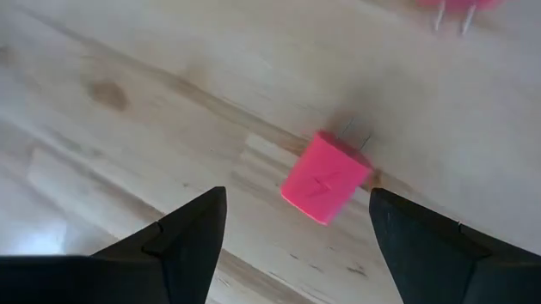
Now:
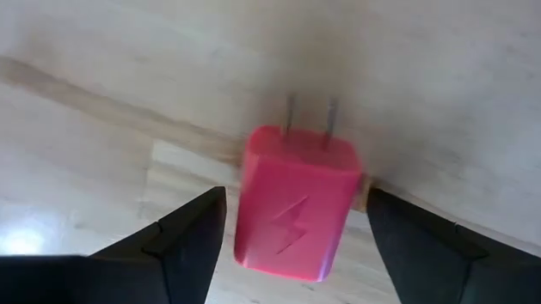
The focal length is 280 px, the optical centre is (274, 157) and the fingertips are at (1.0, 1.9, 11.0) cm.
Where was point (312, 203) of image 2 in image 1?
[340, 176]
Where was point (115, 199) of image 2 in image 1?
[214, 169]
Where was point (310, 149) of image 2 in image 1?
[346, 151]
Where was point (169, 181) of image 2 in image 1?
[253, 160]
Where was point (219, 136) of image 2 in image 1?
[293, 136]
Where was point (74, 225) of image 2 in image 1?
[181, 183]
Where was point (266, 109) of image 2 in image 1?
[327, 124]
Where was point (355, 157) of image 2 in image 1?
[370, 164]
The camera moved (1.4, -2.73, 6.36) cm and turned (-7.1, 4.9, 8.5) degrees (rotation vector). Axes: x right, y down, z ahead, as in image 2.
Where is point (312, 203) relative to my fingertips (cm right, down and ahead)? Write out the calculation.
Match in image 1: (340, 176)
Lens distortion: small
Corrected for the turn = (340, 176) rotated by (7.1, -4.9, -8.5) degrees = (315, 133)
Disparity in y = 133 - 203 = -70 px
Pixels from centre = 133 - 157 = -24 px
Depth = (focal length × move down - pixels from centre × move ahead) / disparity = (280 × (-2.73) - (-24) × 6.36) / (-70) = (-764.4 - (-152.64)) / (-70) = -611.76 / (-70) = 8.7 cm
Right of the camera = (x - centre x) × depth / focal length = (312 - 274) × 8.7 / 280 = 1.2 cm
Down from the camera = (y - centre y) × depth / focal length = (203 - 157) × 8.7 / 280 = 1.4 cm
From the fingertips = (right, down, depth) - fingertips = (1.2, 1.4, 8.7) - (1.0, 1.9, 11.0) = (0.2, -0.5, -2.3) cm
If I closed now, would that point be between the fingertips? maybe
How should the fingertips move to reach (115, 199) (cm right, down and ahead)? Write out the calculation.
Match in image 1: (214, 169)
Lens distortion: small
Corrected for the turn = (214, 169) rotated by (7.1, -4.9, -8.5) degrees = (188, 145)
Disparity in x = 188 - 115 = 73 px
Pixels from centre = 188 - 274 = -86 px
Depth = (focal length × move right - pixels from centre × move ahead) / disparity = (280 × 1.4 - (-86) × 6.36) / 73 = (392 - (-546.96)) / 73 = 938.96 / 73 = 12.9 cm
Right of the camera = (x - centre x) × depth / focal length = (115 - 274) × 12.9 / 280 = -7.3 cm
Down from the camera = (y - centre y) × depth / focal length = (199 - 157) × 12.9 / 280 = 1.9 cm
From the fingertips = (right, down, depth) - fingertips = (-7.3, 1.9, 12.9) - (1.0, 1.9, 11.0) = (-8.3, 0.0, 1.9) cm
If I closed now, would that point be between the fingertips? no
